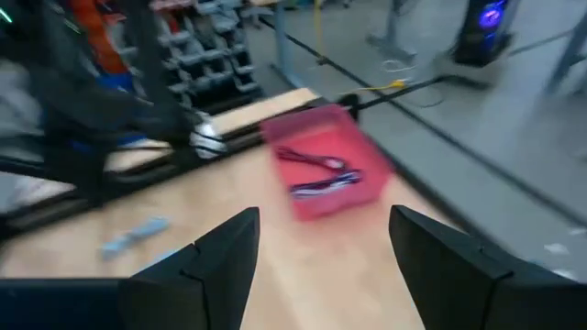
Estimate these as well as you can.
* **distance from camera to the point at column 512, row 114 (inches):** 84
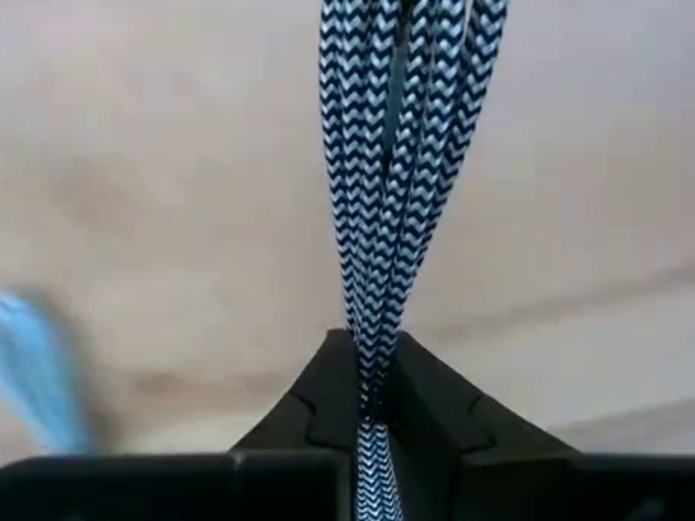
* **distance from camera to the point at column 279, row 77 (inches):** 6
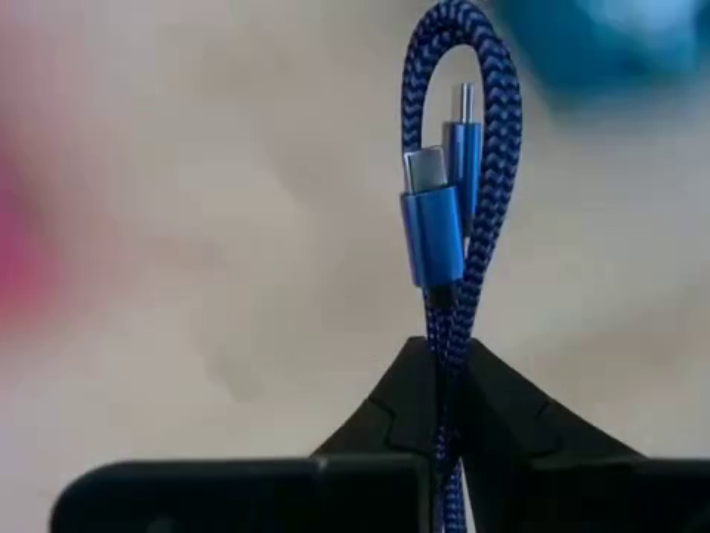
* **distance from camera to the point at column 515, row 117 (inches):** 3
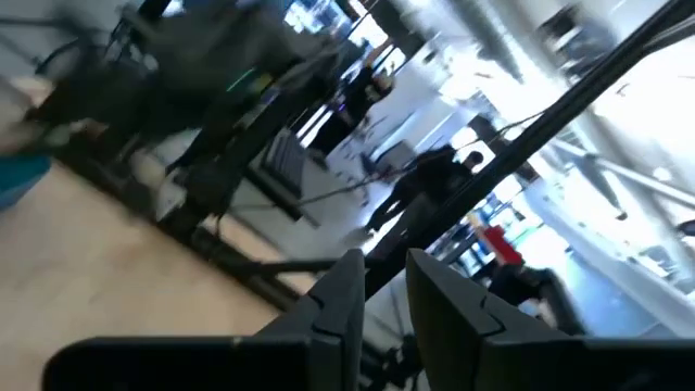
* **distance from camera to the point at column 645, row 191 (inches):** 149
